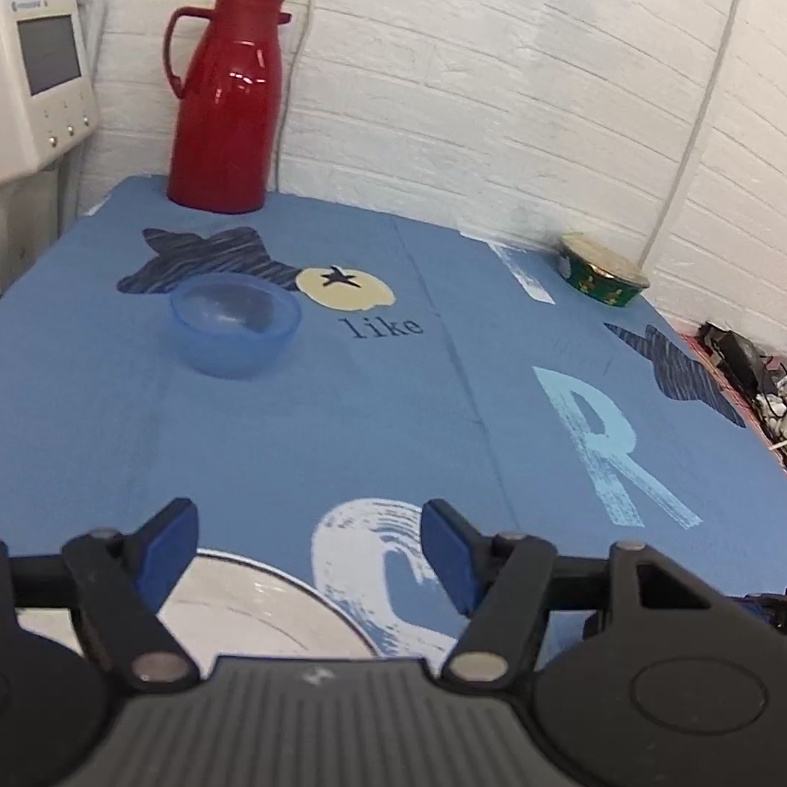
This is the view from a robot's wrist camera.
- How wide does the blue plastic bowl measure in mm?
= 96
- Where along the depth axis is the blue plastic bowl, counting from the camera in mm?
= 454
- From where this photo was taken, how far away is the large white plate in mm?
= 224
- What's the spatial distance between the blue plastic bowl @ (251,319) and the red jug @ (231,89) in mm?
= 338
